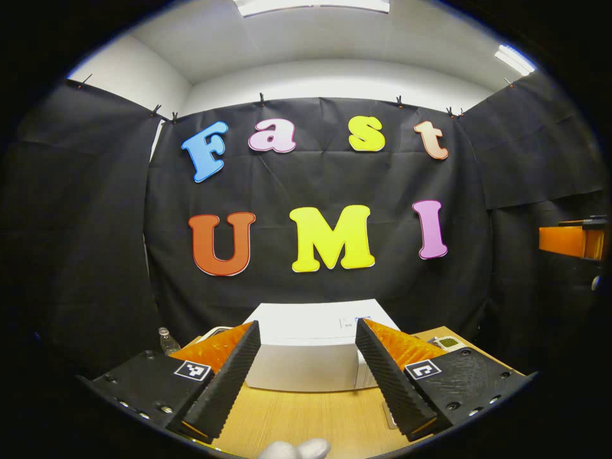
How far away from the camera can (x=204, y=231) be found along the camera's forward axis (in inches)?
29.90

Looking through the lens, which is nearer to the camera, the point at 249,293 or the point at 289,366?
the point at 289,366

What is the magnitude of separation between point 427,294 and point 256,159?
1.013 metres

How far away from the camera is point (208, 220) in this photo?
30.16 inches

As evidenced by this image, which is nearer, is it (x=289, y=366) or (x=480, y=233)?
(x=289, y=366)

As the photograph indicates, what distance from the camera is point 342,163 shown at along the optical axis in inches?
32.11

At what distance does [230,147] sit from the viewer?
0.814 meters

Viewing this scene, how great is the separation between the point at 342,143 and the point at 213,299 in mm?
937

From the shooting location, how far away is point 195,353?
0.256ft

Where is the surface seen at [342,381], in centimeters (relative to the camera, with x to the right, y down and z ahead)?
(8.1, 39.7, 33.9)

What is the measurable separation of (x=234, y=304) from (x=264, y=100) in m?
1.113

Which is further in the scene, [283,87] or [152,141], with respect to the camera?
[283,87]

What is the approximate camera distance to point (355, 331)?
389 millimetres

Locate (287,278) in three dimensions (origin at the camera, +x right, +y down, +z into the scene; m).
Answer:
(-0.073, 0.216, 0.761)

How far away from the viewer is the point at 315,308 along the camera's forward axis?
1.805ft

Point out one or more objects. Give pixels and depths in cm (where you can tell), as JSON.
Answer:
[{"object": "wooden table", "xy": [300, 418]}, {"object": "white microwave oven", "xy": [313, 347], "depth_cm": 34.8}]

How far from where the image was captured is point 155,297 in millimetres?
684

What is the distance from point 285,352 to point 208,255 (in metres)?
0.556
